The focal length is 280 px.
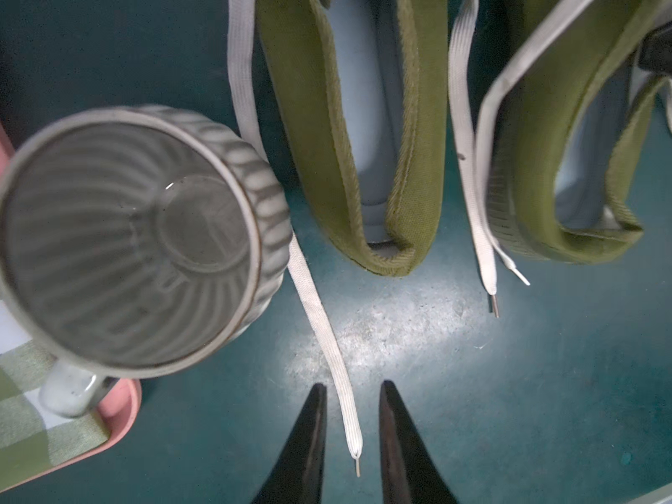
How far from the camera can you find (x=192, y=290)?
0.16 meters

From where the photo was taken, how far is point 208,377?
19.3 centimetres

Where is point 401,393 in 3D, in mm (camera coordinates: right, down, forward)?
(50, 98, 210)

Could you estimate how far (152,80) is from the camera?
0.510 ft

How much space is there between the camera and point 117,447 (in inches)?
7.72

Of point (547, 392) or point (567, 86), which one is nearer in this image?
point (567, 86)

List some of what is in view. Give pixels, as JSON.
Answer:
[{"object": "white lace", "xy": [323, 322]}]

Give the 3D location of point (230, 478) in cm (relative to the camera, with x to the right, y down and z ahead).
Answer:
(-7.4, 15.1, 21.0)

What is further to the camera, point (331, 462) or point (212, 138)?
point (331, 462)

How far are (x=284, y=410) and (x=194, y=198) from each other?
14.5cm

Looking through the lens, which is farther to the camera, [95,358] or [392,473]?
[95,358]

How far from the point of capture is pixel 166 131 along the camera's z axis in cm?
9.3

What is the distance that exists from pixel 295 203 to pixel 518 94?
0.14 m

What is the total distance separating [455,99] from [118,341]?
0.21 metres

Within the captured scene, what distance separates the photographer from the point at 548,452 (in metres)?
0.24

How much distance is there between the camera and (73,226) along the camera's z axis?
118mm

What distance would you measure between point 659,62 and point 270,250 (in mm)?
210

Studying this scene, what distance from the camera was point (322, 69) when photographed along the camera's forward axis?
0.10 metres
